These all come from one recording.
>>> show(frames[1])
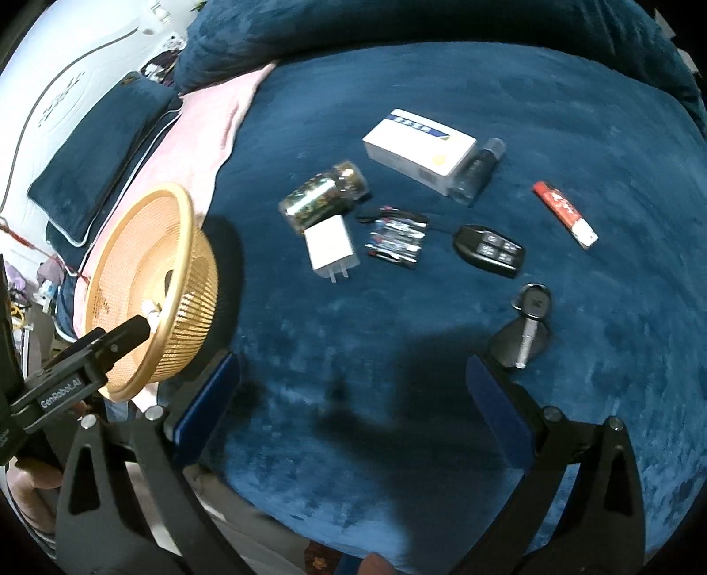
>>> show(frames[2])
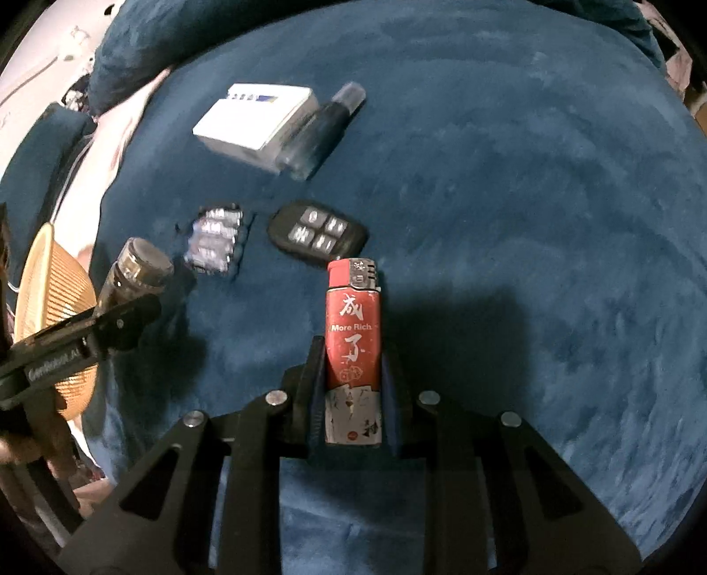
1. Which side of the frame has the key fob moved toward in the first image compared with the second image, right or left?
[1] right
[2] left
1
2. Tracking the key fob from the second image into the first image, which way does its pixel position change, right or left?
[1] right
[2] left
1
